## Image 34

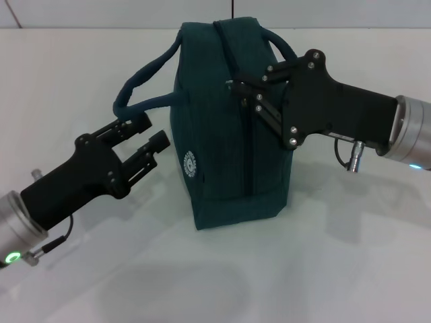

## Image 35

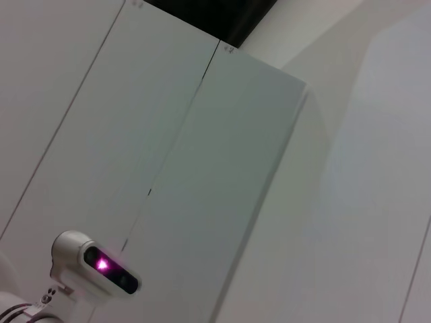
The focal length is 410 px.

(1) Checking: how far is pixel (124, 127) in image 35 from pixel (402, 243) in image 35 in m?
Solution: 0.93 metres
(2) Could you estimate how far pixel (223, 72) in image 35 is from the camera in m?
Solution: 1.38 metres
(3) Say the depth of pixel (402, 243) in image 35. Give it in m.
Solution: 0.67 metres
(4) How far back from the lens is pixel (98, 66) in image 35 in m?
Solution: 1.34 metres
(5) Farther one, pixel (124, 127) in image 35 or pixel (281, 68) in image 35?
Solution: pixel (281, 68) in image 35
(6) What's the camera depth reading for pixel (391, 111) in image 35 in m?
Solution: 0.85 metres
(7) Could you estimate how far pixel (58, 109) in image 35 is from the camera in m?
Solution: 1.31 metres
